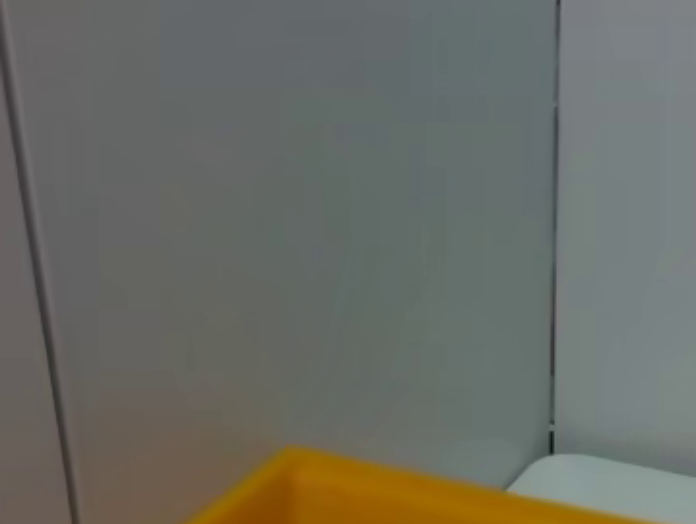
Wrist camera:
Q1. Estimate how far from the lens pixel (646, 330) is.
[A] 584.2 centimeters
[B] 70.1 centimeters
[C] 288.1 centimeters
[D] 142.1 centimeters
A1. B

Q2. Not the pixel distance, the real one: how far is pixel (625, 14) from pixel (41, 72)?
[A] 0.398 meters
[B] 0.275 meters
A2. A

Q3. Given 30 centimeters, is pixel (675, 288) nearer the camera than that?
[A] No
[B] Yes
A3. A

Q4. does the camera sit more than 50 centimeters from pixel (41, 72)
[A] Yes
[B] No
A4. B

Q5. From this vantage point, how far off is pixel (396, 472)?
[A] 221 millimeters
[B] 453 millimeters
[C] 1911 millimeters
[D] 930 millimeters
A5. B

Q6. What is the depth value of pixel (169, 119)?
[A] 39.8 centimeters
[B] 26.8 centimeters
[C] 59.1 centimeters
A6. A

